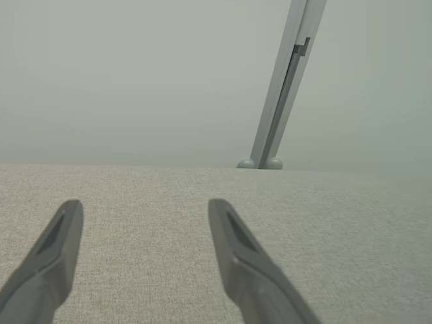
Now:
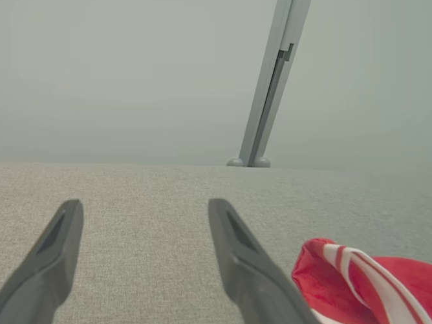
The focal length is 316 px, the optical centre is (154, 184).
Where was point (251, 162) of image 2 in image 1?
[262, 163]
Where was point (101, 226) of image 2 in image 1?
[108, 238]
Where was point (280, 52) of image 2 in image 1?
[296, 46]
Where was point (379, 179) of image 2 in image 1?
[408, 183]
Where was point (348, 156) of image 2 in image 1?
[364, 157]
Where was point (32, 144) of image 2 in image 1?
[32, 144]
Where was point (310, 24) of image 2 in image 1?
[328, 16]
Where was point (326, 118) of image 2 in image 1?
[343, 116]
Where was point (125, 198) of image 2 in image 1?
[134, 205]
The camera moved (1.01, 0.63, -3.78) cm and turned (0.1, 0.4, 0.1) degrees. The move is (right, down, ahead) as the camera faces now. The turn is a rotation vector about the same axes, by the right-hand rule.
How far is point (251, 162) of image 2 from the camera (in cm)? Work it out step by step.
Match in image 1: (262, 163)
Lens distortion: small
With the camera's turn undone = (262, 163) rotated by (-0.1, -0.4, -0.1) degrees = (259, 163)
Shift in x = 259 - 251 = 8 px, too small to triangulate
Estimated depth: about 80.6 cm
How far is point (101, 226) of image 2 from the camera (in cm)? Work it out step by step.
Match in image 1: (108, 238)
Lens distortion: small
With the camera's turn undone = (108, 238) rotated by (-0.1, -0.4, -0.1) degrees = (106, 239)
Shift in y = 239 - 226 = 13 px
Pixels from centre = 239 - 184 = 55 px
Depth = (focal length * move down - pixels from centre * move ahead) / shift = (316 * 0.63 - 55 * (-3.78)) / 13 = (199.08 - (-207.9)) / 13 = 406.98 / 13 = 31.3 cm
